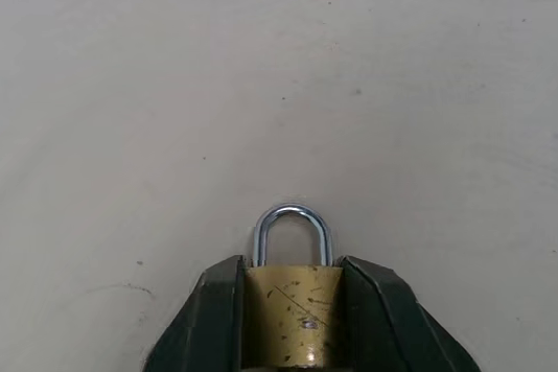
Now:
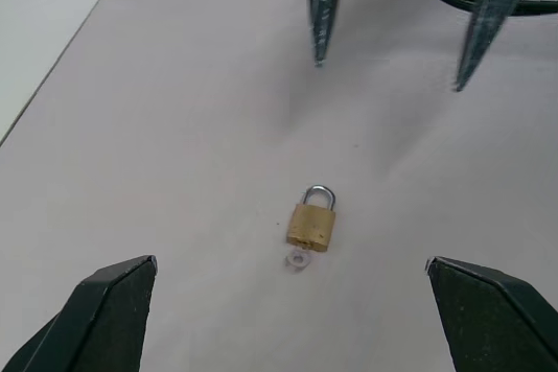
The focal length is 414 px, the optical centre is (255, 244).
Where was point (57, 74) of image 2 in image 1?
out of view
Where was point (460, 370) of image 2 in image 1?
on the gripper
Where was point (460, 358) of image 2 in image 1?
on the gripper
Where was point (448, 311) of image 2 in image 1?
on the gripper
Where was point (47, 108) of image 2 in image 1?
out of view
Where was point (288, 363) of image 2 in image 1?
out of view
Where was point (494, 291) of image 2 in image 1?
on the gripper
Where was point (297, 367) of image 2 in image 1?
out of view
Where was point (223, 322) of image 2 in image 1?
out of view
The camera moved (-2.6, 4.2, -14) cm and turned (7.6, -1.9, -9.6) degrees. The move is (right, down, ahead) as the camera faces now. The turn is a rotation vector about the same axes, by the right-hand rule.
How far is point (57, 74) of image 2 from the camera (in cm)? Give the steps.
Match in image 1: out of view, so can't triangulate
Estimated depth: about 29.7 cm
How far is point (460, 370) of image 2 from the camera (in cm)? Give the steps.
Match in image 1: it moves with the camera, so can't triangulate
Estimated depth: about 8.8 cm
